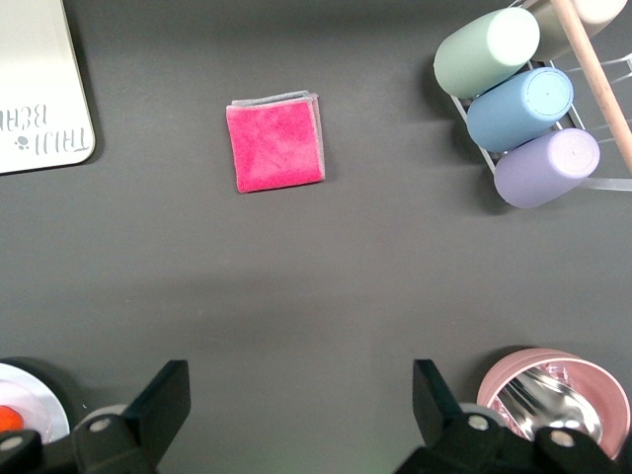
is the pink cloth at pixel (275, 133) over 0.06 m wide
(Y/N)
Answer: Y.
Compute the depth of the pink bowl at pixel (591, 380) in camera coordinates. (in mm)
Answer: 526
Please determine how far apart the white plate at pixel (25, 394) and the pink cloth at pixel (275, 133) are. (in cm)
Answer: 54.9
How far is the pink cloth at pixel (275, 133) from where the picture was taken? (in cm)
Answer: 51.2
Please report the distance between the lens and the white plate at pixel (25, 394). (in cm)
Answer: 58.0
